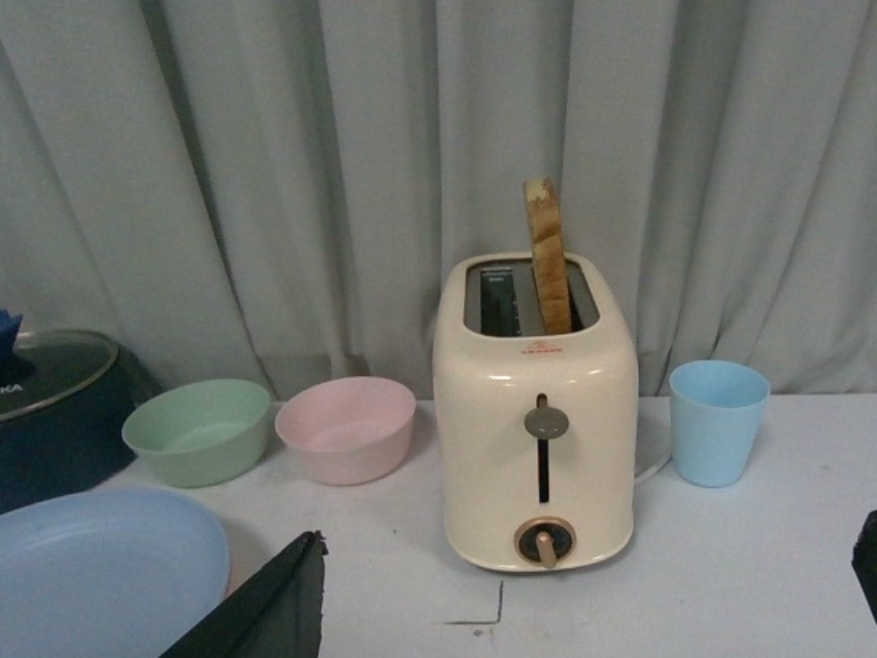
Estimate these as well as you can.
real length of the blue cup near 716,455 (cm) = 10.1
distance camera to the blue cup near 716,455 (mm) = 488
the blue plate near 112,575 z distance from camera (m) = 0.435
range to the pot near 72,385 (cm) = 50.5
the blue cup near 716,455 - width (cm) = 6.4
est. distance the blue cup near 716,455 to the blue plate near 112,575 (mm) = 441
